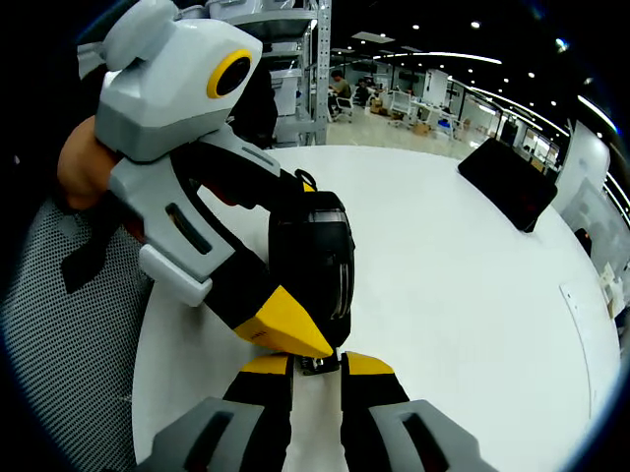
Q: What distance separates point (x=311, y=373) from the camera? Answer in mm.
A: 125 millimetres or so.
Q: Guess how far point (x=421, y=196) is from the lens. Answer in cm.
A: Somewhere near 29.2 centimetres.
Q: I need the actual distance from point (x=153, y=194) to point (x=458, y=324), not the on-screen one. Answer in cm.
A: It comes to 23.4 centimetres.
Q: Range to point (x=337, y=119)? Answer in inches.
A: About 132.8 inches.
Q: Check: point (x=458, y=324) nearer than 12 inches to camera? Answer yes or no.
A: yes
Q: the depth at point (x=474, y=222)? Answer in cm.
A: Estimated at 25.7 centimetres.
